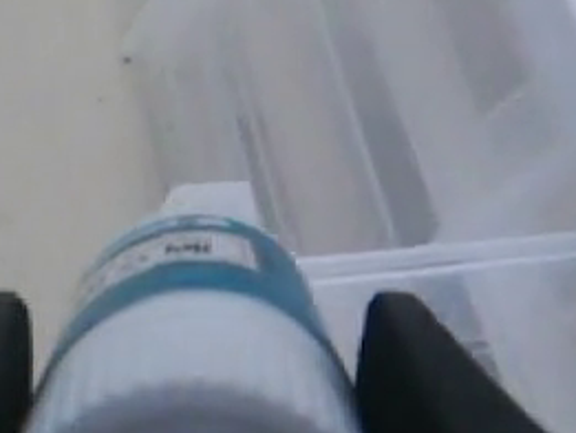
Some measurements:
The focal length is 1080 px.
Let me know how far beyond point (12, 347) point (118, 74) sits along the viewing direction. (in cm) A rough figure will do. Roughly 40 cm.
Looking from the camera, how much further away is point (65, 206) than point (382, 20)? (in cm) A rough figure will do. Roughly 11 cm.
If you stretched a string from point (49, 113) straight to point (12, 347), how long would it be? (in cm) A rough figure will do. Roughly 38 cm.
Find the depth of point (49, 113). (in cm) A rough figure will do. Roughly 47 cm.
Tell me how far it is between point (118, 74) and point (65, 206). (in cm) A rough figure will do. Roughly 8 cm.
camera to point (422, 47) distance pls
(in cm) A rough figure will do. Roughly 33 cm.
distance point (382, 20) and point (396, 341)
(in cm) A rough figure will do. Roughly 25 cm.
